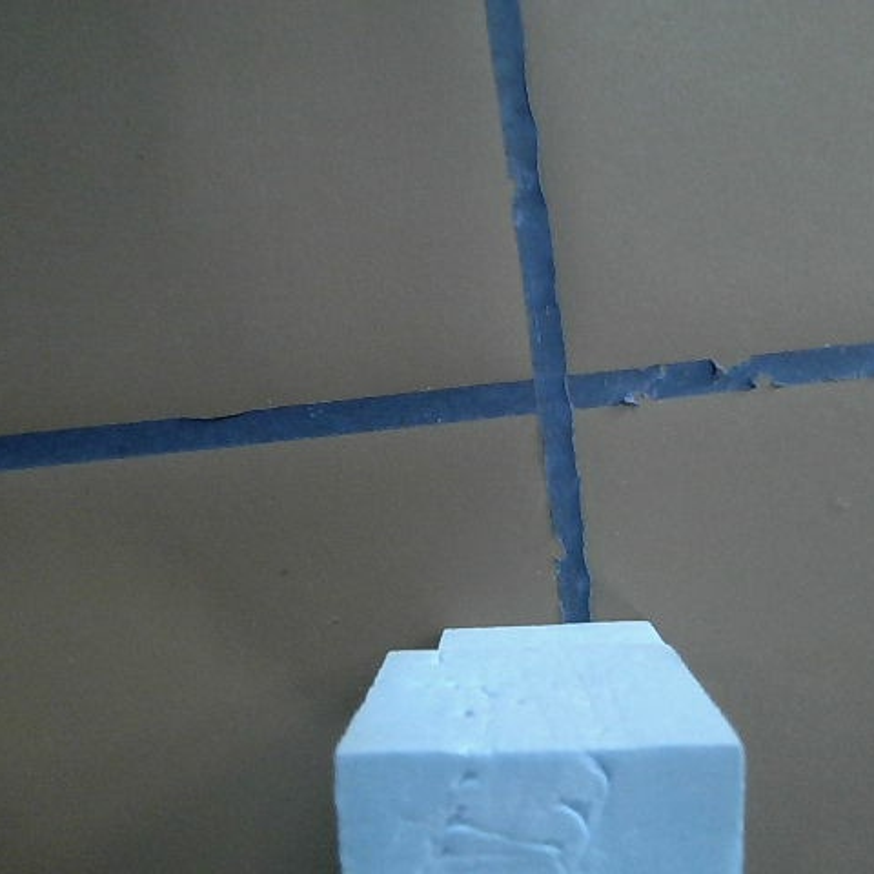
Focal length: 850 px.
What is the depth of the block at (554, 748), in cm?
15.4
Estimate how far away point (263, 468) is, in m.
0.241
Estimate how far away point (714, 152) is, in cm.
24.5
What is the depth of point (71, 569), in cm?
23.9
